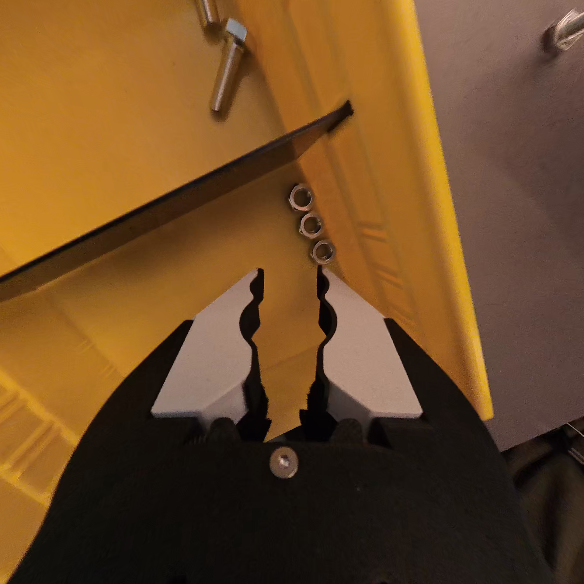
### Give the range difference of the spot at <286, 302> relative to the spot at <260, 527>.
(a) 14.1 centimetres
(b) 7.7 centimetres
(a) 14.1 centimetres

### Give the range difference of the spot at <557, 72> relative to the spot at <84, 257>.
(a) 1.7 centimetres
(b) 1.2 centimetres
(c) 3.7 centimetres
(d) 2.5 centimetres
(c) 3.7 centimetres

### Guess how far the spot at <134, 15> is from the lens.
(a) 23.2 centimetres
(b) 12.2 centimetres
(b) 12.2 centimetres

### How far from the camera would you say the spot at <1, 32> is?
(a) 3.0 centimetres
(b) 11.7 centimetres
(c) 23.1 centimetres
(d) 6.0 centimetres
(b) 11.7 centimetres

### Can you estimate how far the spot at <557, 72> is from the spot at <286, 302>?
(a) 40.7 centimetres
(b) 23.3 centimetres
(b) 23.3 centimetres

